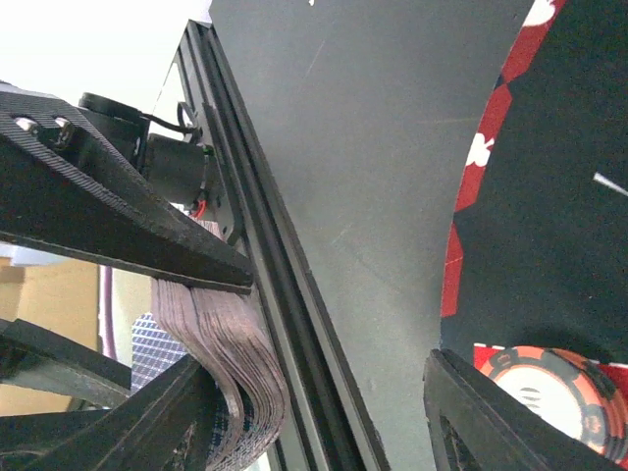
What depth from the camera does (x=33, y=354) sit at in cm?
12.1

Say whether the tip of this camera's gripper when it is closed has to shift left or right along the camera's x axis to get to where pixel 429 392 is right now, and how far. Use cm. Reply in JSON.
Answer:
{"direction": "right", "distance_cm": 2.6}

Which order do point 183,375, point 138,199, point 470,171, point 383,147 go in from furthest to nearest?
point 383,147 > point 470,171 > point 138,199 > point 183,375

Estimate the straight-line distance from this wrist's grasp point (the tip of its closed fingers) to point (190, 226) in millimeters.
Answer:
52

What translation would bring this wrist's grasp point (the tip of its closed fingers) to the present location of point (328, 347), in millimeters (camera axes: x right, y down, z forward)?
(8, 34, 137)

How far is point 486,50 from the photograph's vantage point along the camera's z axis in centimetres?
17.3

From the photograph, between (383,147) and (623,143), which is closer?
(623,143)

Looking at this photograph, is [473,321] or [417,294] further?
[417,294]

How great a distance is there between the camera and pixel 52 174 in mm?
72

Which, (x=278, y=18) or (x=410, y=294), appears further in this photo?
(x=278, y=18)

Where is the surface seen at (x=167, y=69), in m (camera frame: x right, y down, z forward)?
(-0.229, -0.268, 0.611)

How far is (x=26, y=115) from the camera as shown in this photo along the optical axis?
0.090 meters

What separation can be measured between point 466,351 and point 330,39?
0.227 m

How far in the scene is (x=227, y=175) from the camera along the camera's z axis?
35.9 cm

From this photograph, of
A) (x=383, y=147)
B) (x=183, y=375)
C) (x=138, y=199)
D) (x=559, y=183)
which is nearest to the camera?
(x=183, y=375)

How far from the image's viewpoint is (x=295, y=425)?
0.242m

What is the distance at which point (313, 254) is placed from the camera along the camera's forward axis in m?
0.256

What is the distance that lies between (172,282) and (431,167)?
0.141 meters

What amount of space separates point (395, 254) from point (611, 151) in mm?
99

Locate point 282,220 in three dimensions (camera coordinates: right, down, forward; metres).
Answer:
(-0.021, -0.013, 0.296)

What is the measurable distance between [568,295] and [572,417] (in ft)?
0.130

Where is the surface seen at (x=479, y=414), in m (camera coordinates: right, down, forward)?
(0.029, 0.030, 0.064)

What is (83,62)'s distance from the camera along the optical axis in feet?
1.853

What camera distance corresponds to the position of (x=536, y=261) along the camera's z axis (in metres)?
0.143

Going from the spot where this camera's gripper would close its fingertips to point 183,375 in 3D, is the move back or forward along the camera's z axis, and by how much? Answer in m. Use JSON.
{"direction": "back", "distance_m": 0.018}

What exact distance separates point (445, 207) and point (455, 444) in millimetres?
120

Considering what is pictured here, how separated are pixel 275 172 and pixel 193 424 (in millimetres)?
248
